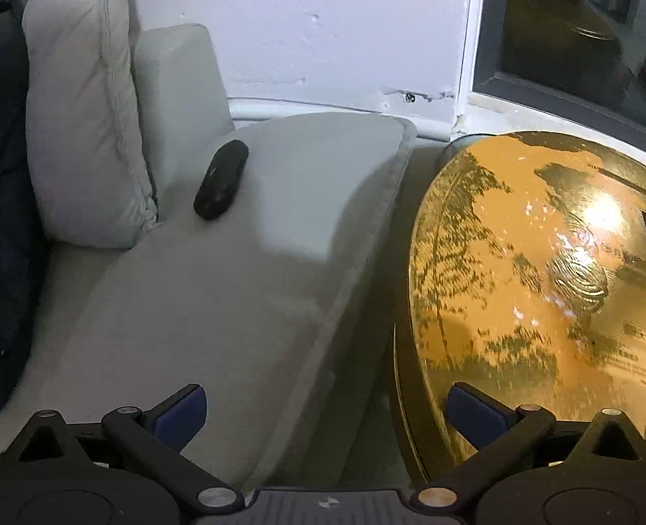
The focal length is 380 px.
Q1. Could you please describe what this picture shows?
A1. A gripper's two blue-padded fingers are seen in front of a light grey sofa with a small dark object resting on it, beside a round gold-coloured tabletop with worn, dark patterns.

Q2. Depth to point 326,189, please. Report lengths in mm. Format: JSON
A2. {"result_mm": 358}

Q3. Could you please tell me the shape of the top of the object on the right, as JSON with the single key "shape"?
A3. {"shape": "round"}

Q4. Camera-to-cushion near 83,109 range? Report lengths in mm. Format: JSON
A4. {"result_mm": 337}

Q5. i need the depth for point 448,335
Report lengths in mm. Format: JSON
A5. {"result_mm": 178}

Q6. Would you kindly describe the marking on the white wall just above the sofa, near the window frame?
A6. A crack with chipped paint

